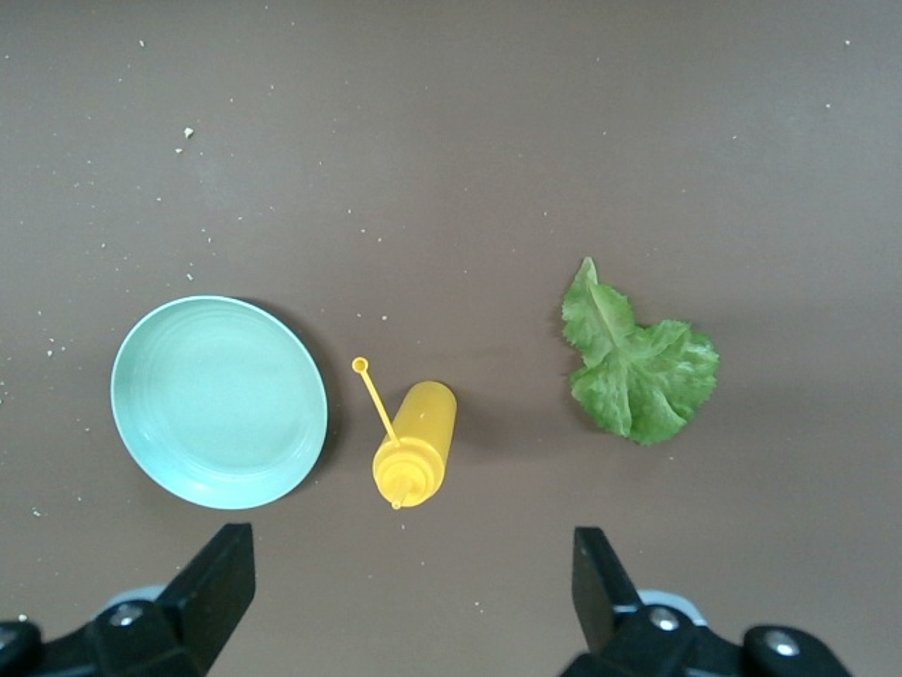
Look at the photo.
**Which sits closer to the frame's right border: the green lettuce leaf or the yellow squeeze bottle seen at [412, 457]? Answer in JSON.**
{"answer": "the green lettuce leaf"}

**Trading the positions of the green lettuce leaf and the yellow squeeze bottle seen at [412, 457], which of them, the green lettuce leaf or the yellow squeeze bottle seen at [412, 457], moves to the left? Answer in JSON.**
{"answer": "the green lettuce leaf"}

